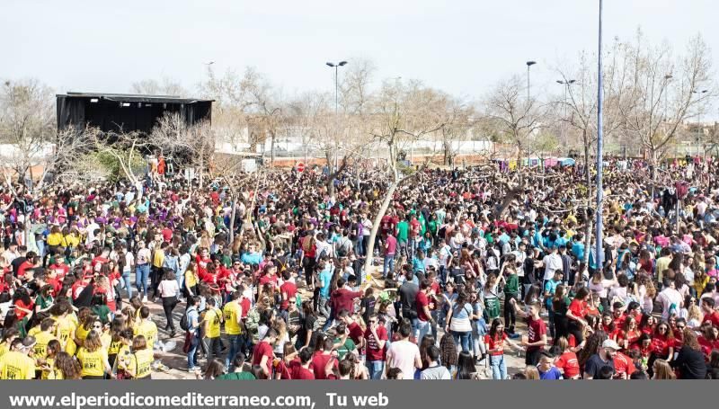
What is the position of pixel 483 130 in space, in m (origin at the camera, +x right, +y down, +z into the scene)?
(8.98, -5.36, 51.88)

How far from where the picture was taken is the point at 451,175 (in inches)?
1437

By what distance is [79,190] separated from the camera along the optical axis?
27.0m

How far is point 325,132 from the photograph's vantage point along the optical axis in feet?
118

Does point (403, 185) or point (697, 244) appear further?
point (403, 185)

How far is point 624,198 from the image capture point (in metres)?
23.2

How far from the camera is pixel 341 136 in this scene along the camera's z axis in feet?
121

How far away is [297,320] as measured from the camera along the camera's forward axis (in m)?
12.4

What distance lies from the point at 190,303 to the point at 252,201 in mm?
9510

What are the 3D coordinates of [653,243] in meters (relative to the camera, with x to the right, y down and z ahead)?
(6.08, 0.80, 14.73)

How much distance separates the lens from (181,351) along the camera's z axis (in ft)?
36.1

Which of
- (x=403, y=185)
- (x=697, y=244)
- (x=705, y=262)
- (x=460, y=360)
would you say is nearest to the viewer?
(x=460, y=360)

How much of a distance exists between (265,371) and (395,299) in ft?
13.3

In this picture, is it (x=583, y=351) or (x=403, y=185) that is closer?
(x=583, y=351)

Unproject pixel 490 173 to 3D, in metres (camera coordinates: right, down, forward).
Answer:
(5.83, -1.36, 31.84)

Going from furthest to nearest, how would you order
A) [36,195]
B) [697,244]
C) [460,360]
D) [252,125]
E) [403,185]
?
[252,125], [403,185], [36,195], [697,244], [460,360]

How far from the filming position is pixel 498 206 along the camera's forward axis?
892 inches

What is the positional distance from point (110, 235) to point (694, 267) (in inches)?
462

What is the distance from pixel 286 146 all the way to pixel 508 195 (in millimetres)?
39283

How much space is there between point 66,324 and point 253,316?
2323 millimetres

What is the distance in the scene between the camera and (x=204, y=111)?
3966 centimetres

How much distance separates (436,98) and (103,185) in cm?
3656
